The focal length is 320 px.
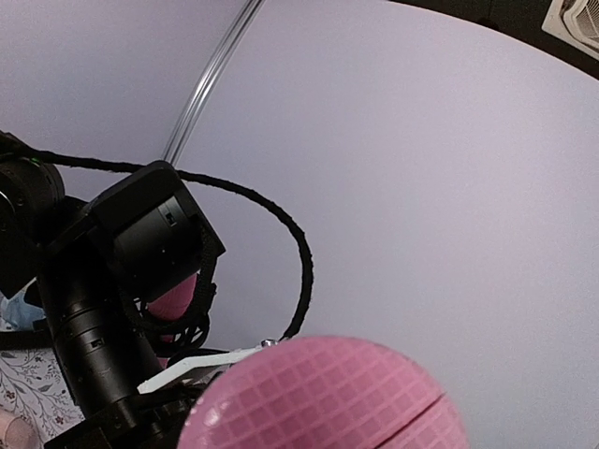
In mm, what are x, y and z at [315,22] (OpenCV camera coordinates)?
(36, -471, 652)

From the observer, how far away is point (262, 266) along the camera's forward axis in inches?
25.05

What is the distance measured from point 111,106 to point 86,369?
0.60 metres

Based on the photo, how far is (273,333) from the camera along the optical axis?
0.61 meters

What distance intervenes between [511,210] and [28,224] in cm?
61.7

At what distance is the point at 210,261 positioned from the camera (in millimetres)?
178

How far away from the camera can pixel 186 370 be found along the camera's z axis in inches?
5.16

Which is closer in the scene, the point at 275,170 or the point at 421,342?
the point at 421,342

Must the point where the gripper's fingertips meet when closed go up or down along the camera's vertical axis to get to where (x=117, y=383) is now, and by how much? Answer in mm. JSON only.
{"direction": "down", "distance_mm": 27}

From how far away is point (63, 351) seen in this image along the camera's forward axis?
130 millimetres

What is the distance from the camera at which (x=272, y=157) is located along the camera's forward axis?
2.144ft

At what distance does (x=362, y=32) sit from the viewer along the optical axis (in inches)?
23.88

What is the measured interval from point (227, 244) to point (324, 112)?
34.2cm

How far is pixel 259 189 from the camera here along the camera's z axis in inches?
25.86

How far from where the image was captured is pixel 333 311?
0.57 meters

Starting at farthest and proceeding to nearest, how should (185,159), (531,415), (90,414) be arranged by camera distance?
(185,159) > (531,415) > (90,414)

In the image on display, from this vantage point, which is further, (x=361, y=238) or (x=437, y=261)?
(x=361, y=238)

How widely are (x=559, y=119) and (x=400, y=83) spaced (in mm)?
327

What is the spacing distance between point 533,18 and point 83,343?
3.29 m

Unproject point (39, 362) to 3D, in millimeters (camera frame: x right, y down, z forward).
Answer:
(-459, 246, 393)

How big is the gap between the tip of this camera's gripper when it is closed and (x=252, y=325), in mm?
570

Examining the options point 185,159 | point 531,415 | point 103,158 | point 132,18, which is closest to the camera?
point 531,415

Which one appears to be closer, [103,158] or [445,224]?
[445,224]

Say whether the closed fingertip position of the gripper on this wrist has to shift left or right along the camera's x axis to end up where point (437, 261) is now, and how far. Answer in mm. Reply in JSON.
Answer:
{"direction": "right", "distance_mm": 236}

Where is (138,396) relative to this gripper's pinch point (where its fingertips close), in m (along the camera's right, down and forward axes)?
(-0.071, 0.022, 0.017)

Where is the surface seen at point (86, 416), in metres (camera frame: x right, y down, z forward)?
(-0.110, 0.100, 0.118)

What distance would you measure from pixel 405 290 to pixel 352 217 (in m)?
0.16
